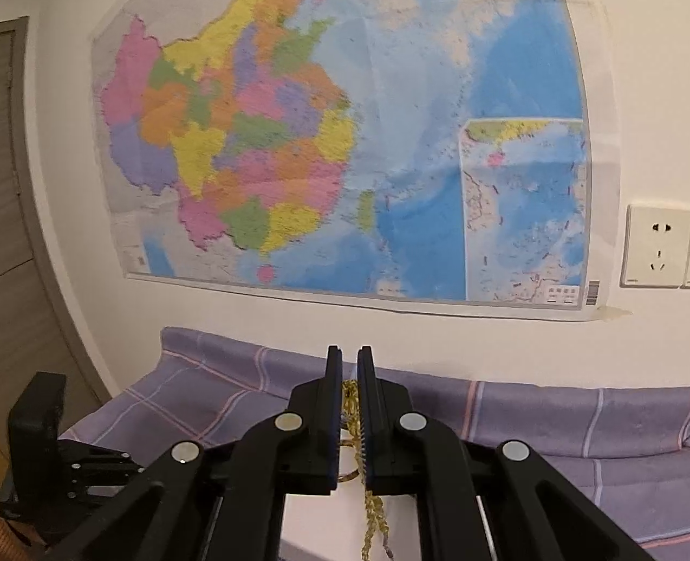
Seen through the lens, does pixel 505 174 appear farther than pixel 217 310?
No

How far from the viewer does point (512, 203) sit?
0.954 ft

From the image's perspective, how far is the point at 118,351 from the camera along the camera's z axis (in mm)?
1043

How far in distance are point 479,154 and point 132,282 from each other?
0.814 m

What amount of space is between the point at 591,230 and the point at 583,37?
193 mm

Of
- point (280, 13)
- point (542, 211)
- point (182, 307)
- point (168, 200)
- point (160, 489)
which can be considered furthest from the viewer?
point (182, 307)

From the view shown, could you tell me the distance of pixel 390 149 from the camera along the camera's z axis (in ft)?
1.057

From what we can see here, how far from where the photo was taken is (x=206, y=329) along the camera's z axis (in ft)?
2.044

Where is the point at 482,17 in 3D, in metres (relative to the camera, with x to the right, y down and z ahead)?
(0.131, -0.249, 0.222)

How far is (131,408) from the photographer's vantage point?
1.519 ft

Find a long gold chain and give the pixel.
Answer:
[373,524]

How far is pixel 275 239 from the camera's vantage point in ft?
1.447

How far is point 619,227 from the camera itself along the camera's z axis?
0.798 feet

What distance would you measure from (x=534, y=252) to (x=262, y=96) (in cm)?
36.0

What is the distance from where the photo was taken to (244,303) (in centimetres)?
53.1

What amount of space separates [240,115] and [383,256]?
0.262 m

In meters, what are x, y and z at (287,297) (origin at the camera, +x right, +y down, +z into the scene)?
(-0.083, 0.025, 0.477)
